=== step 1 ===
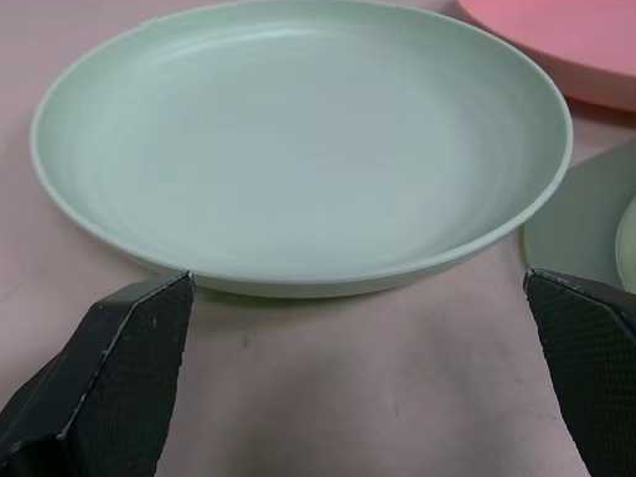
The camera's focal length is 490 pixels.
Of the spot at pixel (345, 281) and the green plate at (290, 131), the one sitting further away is the green plate at (290, 131).
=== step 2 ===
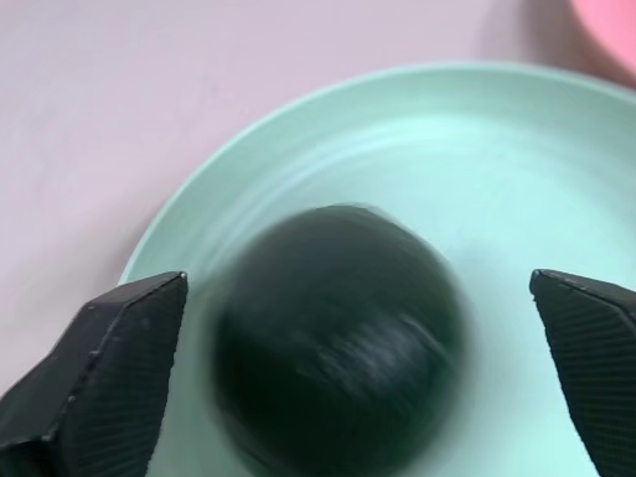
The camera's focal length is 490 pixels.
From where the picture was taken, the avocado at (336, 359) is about 9.4 cm away.
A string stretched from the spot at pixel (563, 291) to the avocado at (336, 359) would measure 4.4 cm.
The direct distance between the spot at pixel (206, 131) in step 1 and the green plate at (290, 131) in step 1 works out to 3.5 cm.
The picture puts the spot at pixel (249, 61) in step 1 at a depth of 24.5 cm.
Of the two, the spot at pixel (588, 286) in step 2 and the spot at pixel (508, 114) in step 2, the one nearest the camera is the spot at pixel (588, 286) in step 2.
